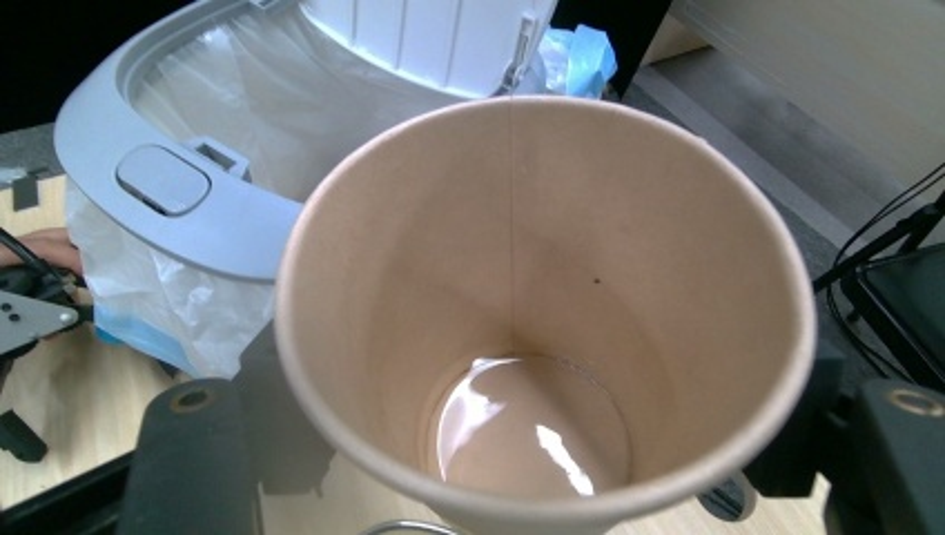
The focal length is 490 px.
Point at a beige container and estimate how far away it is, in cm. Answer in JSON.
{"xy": [540, 232], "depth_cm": 11.8}
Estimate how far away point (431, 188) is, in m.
0.095
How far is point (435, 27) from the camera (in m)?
0.250
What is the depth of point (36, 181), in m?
0.491
